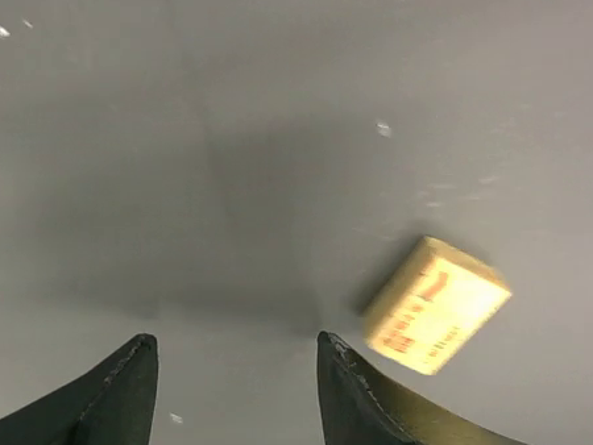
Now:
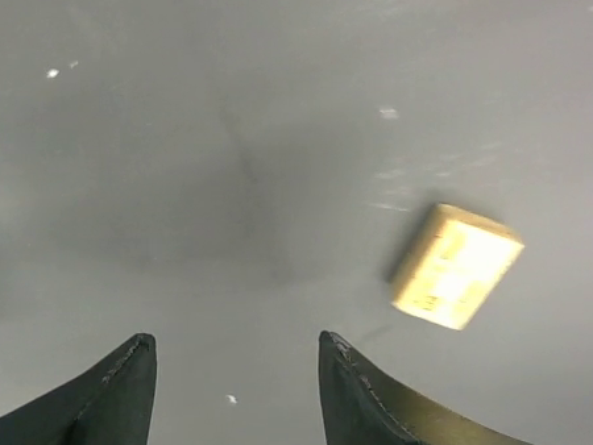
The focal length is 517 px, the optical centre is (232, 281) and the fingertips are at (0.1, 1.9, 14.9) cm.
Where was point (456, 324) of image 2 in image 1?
[428, 369]
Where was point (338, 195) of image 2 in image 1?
[314, 213]
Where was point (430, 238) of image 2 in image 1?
[411, 274]
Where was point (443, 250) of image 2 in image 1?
[424, 288]
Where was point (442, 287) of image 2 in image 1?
[417, 329]
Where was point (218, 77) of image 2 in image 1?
[193, 60]
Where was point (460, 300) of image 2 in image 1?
[435, 345]
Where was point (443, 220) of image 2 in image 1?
[428, 255]
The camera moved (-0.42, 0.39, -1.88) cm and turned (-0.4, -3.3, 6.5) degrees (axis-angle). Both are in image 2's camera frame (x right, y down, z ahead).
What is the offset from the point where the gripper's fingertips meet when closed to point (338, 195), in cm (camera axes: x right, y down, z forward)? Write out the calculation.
Match in image 1: (314, 213)
Lens distortion: small
With the camera's turn undone = (314, 213) rotated by (0.4, 3.3, -6.5) degrees = (336, 198)
Parallax in y = 198 - 195 = 3 px, too small to triangulate
Depth by eye ≈ 15.3 cm
Right of the camera = (x - centre x) * depth / focal length = (338 - 232) * 15.3 / 517 = 3.1 cm
Down from the camera = (y - centre y) * depth / focal length = (195 - 281) * 15.3 / 517 = -2.5 cm
From the fingertips = (right, down, depth) - fingertips = (3.1, -2.5, 15.3) - (0.1, 1.9, 14.9) = (3.0, -4.4, 0.4) cm
Between the fingers? no
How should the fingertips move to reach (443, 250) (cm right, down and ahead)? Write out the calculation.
Match in image 1: (424, 288)
Lens distortion: small
With the camera's turn undone = (424, 288) rotated by (0.4, 3.3, -6.5) degrees = (458, 261)
Parallax in x = 458 - 443 = 15 px
Pixels from centre = 458 - 232 = 226 px
Depth = (focal length * move right - pixels from centre * move ahead) / parallax = (517 * (-0.42) - 226 * (-1.88)) / 15 = (-217.14 - (-424.88)) / 15 = 207.74 / 15 = 13.8 cm
Right of the camera = (x - centre x) * depth / focal length = (443 - 232) * 13.8 / 517 = 5.6 cm
Down from the camera = (y - centre y) * depth / focal length = (250 - 281) * 13.8 / 517 = -0.8 cm
From the fingertips = (right, down, depth) - fingertips = (5.6, -0.8, 13.8) - (0.1, 1.9, 14.9) = (5.5, -2.7, -1.1) cm
Between the fingers? no
